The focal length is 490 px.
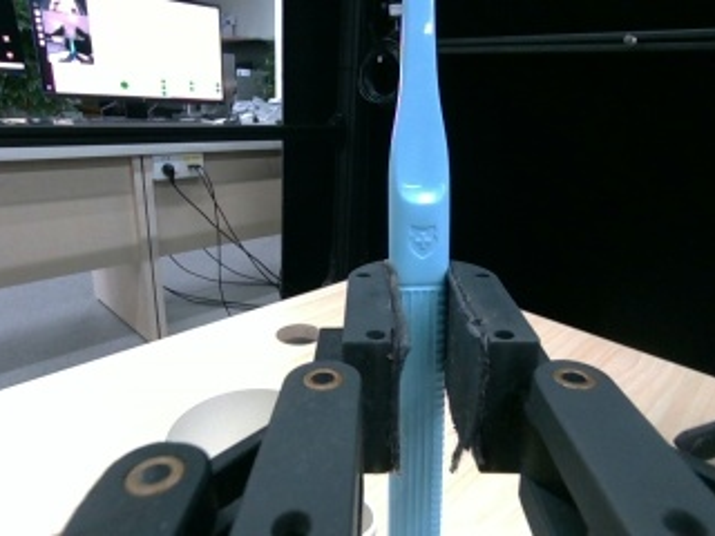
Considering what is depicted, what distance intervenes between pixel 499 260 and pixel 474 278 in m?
1.217

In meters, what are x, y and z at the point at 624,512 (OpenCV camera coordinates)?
(0.027, 0.025, 0.047)

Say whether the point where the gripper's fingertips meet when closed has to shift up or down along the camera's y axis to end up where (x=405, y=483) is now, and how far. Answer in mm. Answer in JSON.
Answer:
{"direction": "down", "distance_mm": 40}

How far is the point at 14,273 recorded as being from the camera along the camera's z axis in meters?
1.376

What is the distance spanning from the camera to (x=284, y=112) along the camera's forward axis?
4.386 feet

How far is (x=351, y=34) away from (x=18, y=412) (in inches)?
45.96

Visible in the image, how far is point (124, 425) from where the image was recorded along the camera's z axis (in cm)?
37.8

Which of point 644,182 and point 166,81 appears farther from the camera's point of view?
point 166,81

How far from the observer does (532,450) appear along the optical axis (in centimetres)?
7.2

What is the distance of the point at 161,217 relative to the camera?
5.159 feet

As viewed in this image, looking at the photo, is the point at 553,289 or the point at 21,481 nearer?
the point at 21,481

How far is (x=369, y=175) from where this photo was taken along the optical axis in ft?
4.481

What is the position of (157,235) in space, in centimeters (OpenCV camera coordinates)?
(-63.5, -10.3, 157.4)

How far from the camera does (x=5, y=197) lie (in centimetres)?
130.7

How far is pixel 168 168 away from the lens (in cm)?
152.0

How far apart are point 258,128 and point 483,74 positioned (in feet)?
1.885

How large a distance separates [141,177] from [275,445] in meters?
1.588

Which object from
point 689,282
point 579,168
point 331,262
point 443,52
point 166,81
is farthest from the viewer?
point 166,81

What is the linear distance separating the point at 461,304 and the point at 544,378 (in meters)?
0.022

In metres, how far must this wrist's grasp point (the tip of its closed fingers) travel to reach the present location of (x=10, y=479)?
0.347

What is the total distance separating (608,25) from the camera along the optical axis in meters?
0.975

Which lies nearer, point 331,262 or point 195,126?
point 195,126

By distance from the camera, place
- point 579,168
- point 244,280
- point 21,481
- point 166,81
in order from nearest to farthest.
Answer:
point 21,481 → point 579,168 → point 166,81 → point 244,280

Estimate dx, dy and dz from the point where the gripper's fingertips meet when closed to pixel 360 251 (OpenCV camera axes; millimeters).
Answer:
(-4, -56, 1307)

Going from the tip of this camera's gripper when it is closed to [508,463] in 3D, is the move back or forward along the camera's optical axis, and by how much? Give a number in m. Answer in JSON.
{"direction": "back", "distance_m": 0.033}

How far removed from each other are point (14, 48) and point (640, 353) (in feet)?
6.135

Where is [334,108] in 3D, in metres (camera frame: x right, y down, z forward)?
(-0.065, -0.453, 1.379)
